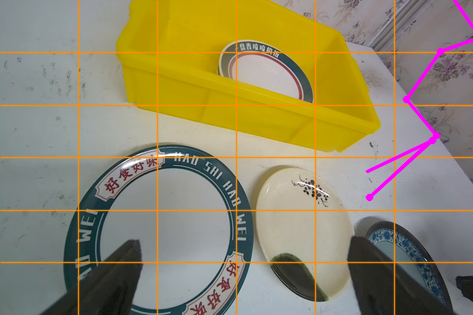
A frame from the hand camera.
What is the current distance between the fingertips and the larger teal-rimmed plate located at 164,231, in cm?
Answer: 17.1 cm
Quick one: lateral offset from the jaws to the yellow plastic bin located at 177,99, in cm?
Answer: left by 8.7 cm
